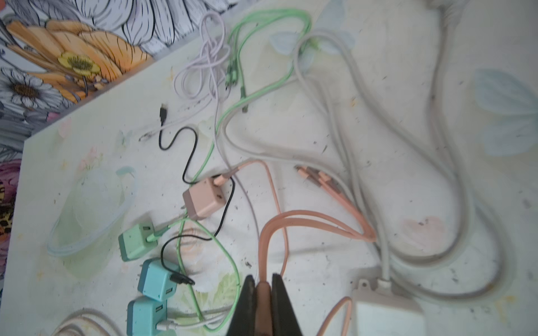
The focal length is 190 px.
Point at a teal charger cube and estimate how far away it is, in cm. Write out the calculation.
Pixel: (157, 287)
Edges: (140, 275), (176, 283)
Apparent size = sqrt((176 - 140)^2 + (283 - 275)^2) = 37 px
True size: about 5.0 cm
Depth = focal length * true size / apparent size = 190 * 5.0 / 37 = 25.7 cm
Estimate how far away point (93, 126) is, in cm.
41.1
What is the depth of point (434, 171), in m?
0.185
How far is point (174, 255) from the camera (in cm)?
27.9
